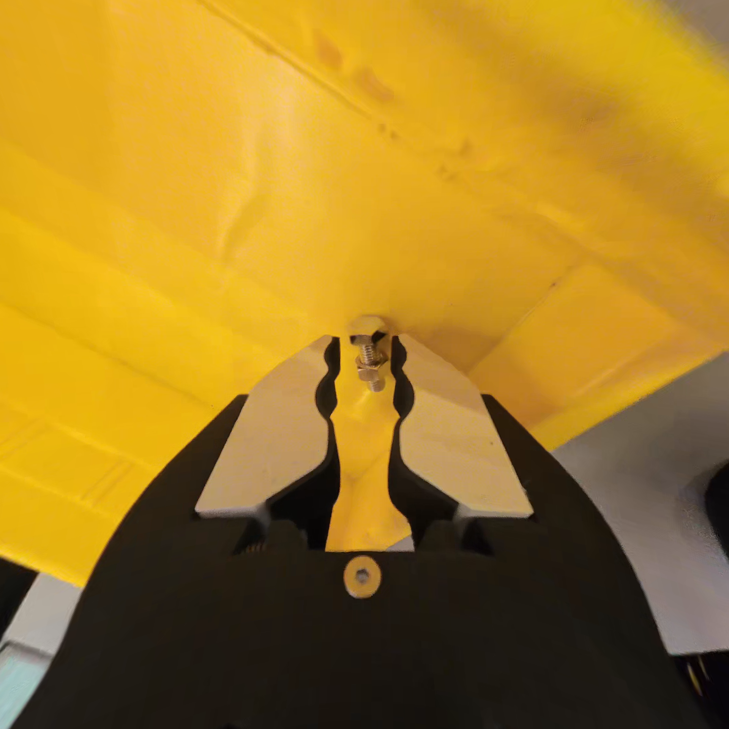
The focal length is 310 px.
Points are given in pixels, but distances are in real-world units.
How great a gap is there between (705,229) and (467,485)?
0.303 feet

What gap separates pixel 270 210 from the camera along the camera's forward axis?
0.125m

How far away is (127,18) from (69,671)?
16.9 cm

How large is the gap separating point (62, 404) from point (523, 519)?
22.4cm

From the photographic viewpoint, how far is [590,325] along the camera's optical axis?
9.8cm

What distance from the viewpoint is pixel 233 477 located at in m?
0.068

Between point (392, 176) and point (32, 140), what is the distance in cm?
15.2

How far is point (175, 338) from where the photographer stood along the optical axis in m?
0.176

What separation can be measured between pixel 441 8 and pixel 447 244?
0.206ft

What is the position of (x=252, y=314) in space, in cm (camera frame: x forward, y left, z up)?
(15.6, 5.7, 2.5)

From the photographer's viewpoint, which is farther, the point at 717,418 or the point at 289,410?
the point at 717,418

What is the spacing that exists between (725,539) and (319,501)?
0.769 feet

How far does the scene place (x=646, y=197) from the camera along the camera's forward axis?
90mm

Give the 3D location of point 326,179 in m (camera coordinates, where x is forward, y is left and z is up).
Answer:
(0.114, 0.014, 0.069)

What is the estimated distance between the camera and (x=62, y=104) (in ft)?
0.386

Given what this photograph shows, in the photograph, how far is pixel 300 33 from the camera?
9.4 centimetres

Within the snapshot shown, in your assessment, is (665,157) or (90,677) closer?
(90,677)

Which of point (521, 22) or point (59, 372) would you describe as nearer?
point (521, 22)

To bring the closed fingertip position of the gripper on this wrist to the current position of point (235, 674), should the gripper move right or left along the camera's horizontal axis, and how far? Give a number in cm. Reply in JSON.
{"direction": "left", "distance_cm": 1.7}

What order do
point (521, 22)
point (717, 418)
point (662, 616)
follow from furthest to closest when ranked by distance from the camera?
1. point (662, 616)
2. point (717, 418)
3. point (521, 22)

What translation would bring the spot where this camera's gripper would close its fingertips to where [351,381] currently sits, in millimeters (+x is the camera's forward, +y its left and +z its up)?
(26, 8, -20)

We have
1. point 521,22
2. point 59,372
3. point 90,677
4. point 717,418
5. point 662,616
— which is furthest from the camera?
point 662,616

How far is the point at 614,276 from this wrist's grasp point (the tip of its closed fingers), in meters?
0.093

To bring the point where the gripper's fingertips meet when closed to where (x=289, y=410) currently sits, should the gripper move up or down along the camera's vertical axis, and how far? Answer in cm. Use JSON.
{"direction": "down", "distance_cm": 2.3}

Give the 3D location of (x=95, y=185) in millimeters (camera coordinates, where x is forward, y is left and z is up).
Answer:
(134, 118, 78)

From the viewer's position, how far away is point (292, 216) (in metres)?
0.125

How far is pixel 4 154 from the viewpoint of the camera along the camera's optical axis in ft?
0.439
